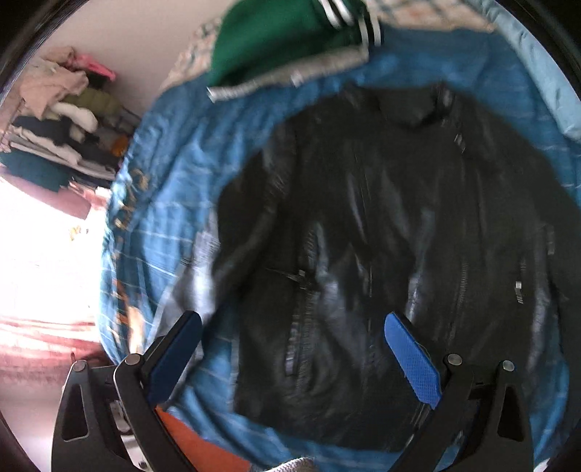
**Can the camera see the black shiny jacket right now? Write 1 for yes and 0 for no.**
1

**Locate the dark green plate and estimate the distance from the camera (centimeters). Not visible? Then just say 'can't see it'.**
can't see it

